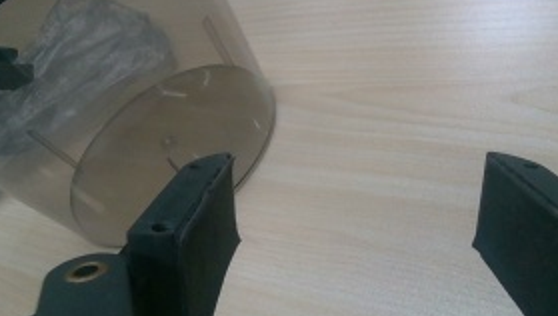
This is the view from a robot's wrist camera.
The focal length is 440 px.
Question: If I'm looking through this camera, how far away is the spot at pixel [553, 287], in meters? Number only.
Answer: 0.07

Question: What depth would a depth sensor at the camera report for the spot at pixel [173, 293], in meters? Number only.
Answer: 0.07

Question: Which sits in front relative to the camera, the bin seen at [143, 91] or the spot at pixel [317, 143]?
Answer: bin seen at [143, 91]

